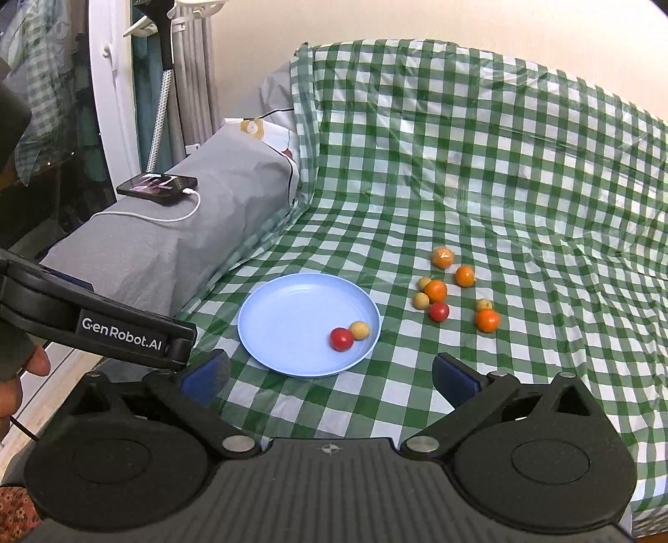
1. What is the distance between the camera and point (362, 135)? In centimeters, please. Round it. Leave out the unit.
70
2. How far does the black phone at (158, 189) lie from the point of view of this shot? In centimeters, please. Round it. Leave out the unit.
42
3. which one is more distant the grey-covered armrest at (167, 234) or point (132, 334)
grey-covered armrest at (167, 234)
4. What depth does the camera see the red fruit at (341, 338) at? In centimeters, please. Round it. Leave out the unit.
40
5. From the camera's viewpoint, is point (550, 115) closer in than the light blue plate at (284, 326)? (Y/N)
N.
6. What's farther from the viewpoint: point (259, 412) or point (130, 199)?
point (130, 199)
